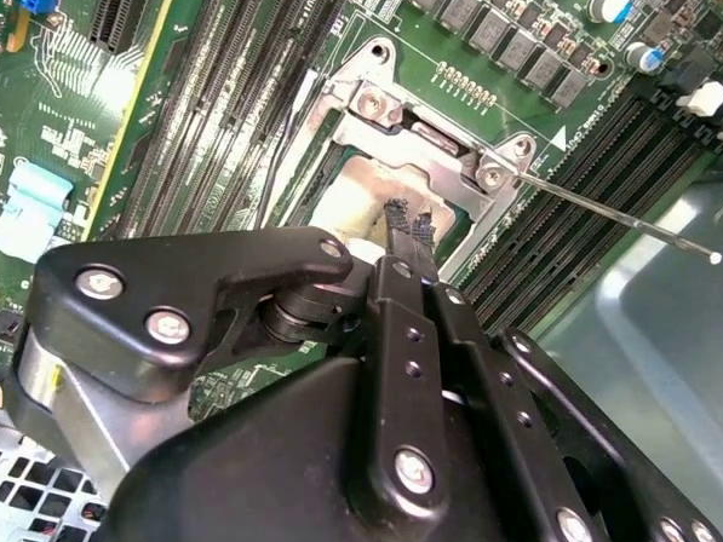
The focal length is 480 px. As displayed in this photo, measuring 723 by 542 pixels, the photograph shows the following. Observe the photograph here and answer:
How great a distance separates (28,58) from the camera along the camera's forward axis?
13.8 centimetres

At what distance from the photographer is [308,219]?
16.3cm

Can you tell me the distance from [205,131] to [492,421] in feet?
0.39

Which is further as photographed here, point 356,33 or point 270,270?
point 356,33

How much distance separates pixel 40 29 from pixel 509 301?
0.588 ft

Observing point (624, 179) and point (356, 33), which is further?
point (624, 179)

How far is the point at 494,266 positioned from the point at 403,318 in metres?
0.10

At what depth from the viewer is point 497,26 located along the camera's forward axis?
0.13 m

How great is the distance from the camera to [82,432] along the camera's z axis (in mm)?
67

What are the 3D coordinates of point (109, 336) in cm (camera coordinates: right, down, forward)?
(-3.4, 0.9, 6.4)

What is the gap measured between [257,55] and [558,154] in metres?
0.10

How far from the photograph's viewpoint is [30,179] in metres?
0.15

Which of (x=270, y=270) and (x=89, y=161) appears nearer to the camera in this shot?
(x=270, y=270)

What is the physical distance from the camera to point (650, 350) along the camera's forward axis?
161 millimetres

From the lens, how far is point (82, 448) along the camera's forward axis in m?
0.07

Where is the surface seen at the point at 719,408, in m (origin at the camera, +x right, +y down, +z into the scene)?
(0.101, 0.039, 0.135)

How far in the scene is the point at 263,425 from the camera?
0.07m
